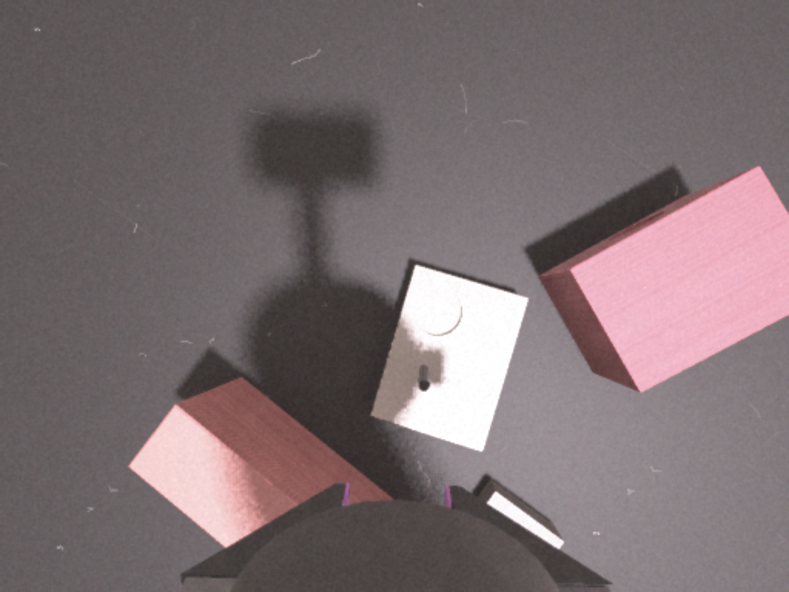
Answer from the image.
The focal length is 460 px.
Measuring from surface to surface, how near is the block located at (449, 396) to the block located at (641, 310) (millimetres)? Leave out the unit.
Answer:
15
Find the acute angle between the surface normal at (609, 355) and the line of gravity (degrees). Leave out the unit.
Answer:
90
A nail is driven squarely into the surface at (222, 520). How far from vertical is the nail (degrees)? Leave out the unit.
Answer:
0
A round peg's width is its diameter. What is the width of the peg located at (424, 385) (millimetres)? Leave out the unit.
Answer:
5
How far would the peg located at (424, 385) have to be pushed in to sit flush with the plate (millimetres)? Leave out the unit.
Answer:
48
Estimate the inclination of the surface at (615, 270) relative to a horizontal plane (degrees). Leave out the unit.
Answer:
0
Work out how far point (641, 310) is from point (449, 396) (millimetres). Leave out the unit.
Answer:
101
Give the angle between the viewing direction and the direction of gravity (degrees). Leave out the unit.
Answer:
4
